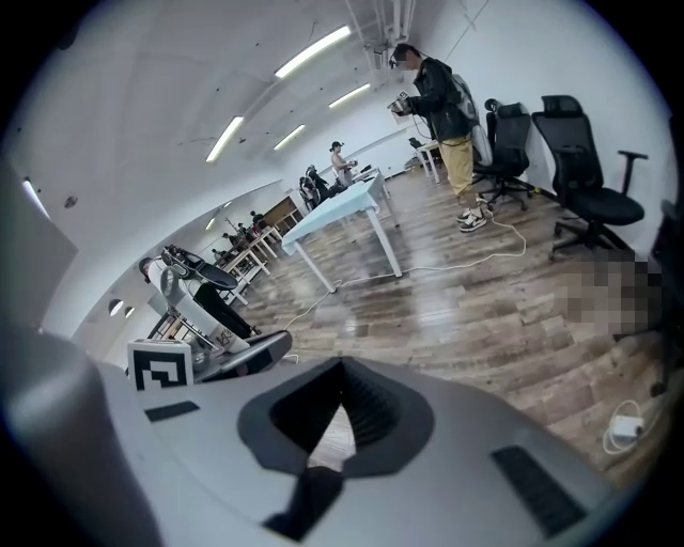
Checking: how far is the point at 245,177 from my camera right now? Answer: 4.14 m
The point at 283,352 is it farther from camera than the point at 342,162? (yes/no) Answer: No
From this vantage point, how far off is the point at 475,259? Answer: 1.06 m
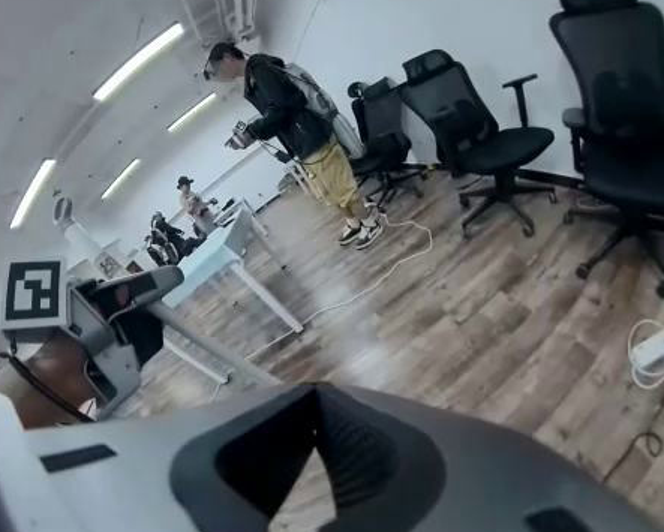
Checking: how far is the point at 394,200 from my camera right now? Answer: 2.19 m
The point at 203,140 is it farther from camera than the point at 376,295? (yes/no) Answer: Yes
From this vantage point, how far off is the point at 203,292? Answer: 3.47 m
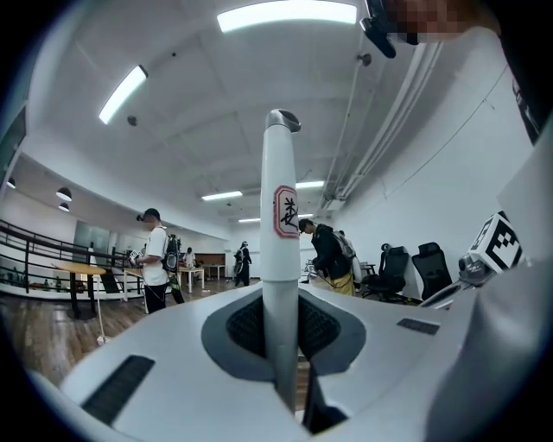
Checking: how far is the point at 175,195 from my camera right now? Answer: 3.50 m
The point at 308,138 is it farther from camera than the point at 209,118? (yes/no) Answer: Yes
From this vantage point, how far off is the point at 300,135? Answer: 2.64 m
